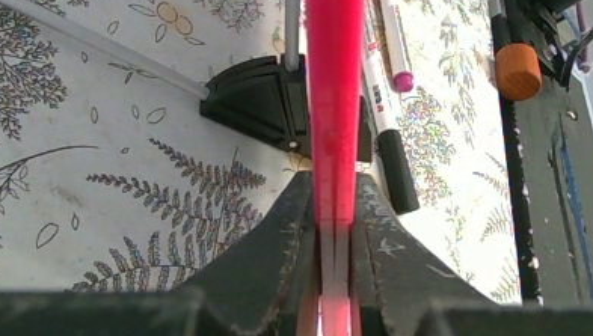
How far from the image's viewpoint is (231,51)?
26.8cm

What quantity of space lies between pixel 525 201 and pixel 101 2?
0.278 meters

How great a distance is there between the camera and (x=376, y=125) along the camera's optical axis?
313 millimetres

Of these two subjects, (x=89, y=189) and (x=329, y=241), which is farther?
(x=89, y=189)

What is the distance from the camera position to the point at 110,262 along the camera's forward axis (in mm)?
195

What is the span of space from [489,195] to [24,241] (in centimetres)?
26.1

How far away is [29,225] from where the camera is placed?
0.184 meters

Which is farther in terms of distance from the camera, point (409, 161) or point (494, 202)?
point (494, 202)

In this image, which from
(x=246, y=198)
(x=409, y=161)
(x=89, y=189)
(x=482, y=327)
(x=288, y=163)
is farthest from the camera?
(x=409, y=161)

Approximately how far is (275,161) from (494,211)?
0.161 meters

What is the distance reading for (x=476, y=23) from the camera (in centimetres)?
46.3

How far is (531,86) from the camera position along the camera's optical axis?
0.439 meters

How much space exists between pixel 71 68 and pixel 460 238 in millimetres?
204

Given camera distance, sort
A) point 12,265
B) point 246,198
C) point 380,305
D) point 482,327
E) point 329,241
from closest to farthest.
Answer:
point 482,327 < point 380,305 < point 329,241 < point 12,265 < point 246,198

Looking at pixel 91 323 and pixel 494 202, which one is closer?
pixel 91 323

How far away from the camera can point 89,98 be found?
21.2 centimetres

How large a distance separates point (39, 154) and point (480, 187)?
0.247 m

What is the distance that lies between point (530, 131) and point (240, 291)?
398mm

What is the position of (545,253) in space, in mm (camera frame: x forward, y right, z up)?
(381, 148, -51)

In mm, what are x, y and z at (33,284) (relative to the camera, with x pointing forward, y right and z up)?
(178, -68, -30)

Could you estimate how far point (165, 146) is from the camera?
22.5 centimetres

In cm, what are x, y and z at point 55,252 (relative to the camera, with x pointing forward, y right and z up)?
(18.5, -6.6, -2.3)

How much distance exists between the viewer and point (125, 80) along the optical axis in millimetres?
225
